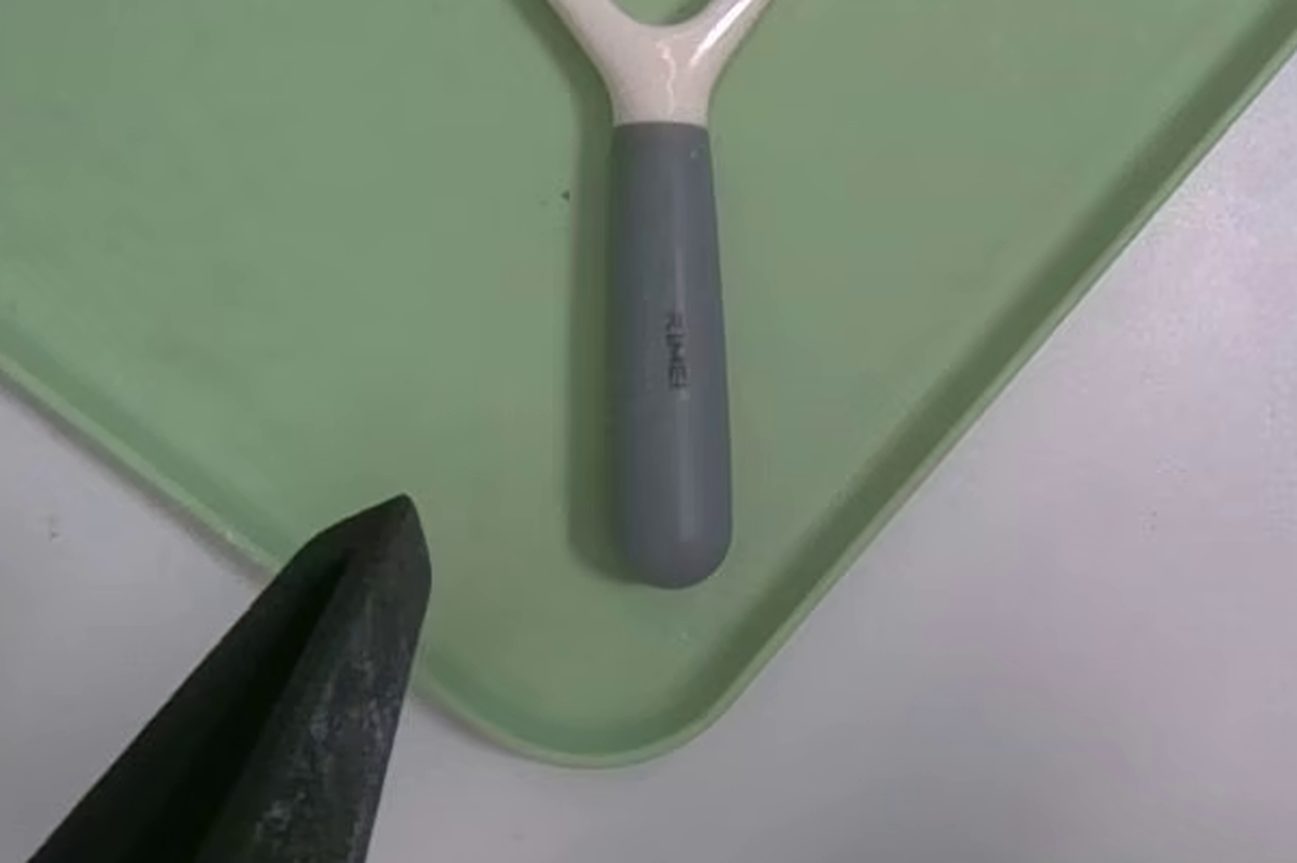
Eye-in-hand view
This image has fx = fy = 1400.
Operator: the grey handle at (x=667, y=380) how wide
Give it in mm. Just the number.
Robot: 21
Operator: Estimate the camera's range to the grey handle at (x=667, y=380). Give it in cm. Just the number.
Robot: 25
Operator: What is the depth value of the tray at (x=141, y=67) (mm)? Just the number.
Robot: 247
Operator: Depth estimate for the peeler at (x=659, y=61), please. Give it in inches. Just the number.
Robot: 10
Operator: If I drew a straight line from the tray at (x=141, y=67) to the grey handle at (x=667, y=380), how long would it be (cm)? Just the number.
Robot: 11
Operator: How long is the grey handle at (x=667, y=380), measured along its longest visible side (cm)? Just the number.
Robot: 8
